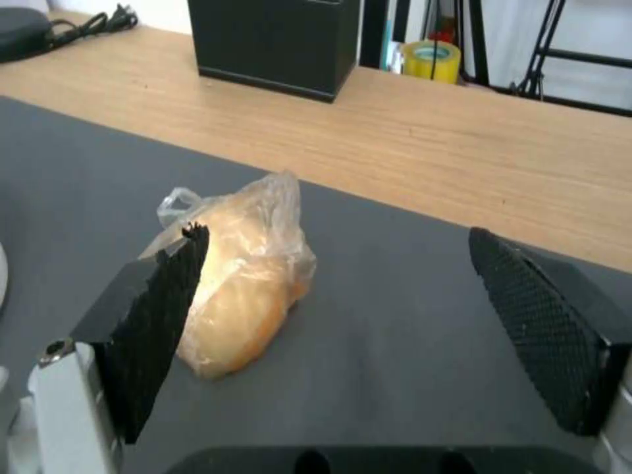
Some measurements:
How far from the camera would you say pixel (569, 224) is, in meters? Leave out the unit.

0.270

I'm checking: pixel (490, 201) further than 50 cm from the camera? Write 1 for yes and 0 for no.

0

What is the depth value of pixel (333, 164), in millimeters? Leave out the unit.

317

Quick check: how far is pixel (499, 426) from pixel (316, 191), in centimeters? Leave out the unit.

18.6

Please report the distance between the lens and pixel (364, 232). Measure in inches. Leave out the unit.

10.1

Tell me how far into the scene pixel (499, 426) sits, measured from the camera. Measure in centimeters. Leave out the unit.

16.9

